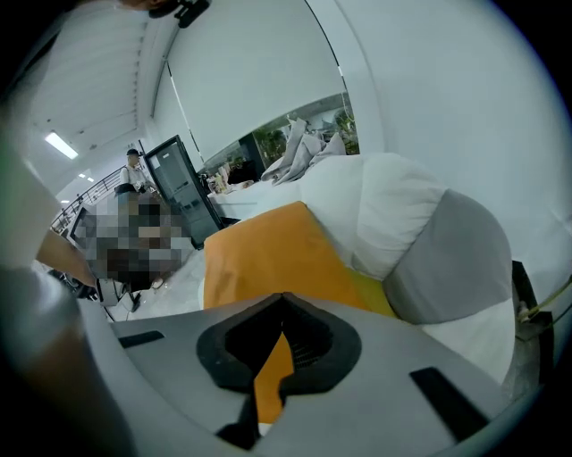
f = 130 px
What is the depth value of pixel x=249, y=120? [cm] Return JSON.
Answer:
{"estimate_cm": 81.4}
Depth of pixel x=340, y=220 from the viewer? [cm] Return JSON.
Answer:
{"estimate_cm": 39.3}
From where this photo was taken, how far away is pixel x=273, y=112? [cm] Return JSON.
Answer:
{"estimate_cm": 69.3}
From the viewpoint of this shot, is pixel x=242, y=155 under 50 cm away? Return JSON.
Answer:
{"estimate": false}
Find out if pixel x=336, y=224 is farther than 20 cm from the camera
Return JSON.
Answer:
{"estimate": true}
